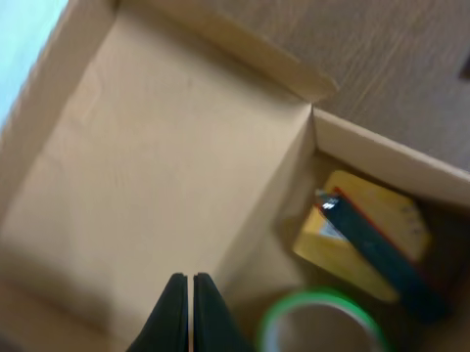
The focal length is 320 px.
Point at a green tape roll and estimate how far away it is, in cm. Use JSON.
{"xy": [314, 322], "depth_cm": 26.5}
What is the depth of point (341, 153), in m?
0.24
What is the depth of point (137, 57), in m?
0.18
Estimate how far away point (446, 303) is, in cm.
18.9
